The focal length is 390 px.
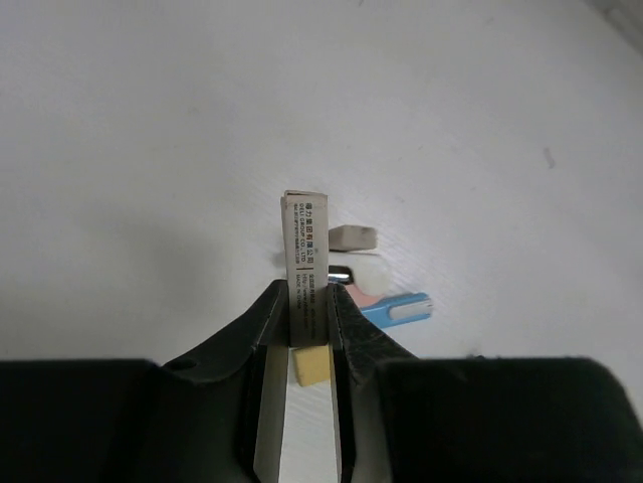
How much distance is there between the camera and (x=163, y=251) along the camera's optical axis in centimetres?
23.2

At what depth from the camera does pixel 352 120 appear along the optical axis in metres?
0.277

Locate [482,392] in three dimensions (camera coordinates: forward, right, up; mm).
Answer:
(32, 13, -12)

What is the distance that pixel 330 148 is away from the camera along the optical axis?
0.886ft

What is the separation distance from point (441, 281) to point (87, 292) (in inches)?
9.09

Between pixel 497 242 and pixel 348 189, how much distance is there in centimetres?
13.2

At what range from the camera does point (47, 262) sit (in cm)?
21.2

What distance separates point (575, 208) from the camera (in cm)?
34.0

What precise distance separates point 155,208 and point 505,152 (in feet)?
0.883

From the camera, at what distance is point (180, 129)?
0.240 meters

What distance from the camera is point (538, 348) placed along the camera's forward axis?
12.45 inches

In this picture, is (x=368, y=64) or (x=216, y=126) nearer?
(x=216, y=126)

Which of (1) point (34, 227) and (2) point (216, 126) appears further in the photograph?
(2) point (216, 126)

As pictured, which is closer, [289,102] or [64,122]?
[64,122]

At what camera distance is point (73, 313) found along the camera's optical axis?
0.704ft

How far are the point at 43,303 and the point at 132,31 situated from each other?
166 millimetres

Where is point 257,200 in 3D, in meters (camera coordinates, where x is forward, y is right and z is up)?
(0.252, -0.043, 0.030)

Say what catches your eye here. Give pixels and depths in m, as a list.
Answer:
- white eraser [305,236]: 0.140 m
